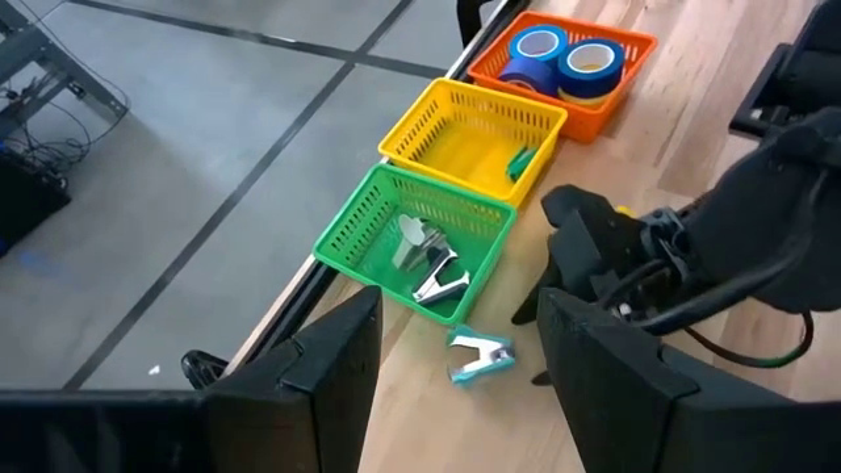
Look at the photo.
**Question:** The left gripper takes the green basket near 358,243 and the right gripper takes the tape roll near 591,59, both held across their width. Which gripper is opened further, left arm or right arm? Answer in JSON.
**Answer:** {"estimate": "left arm"}

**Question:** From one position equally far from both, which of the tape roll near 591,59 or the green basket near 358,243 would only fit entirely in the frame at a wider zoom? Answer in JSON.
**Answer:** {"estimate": "the green basket"}

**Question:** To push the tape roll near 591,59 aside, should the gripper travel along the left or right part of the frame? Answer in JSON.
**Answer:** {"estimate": "right"}

